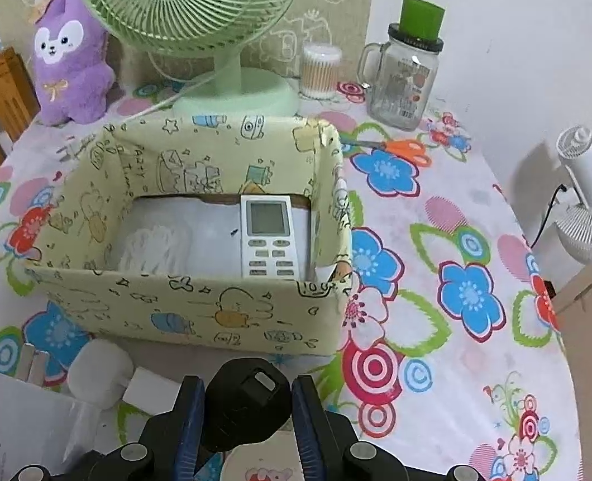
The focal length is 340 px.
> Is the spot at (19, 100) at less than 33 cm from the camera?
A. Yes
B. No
B
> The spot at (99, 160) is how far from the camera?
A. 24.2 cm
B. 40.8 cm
A
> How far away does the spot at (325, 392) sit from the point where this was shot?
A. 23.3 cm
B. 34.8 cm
A
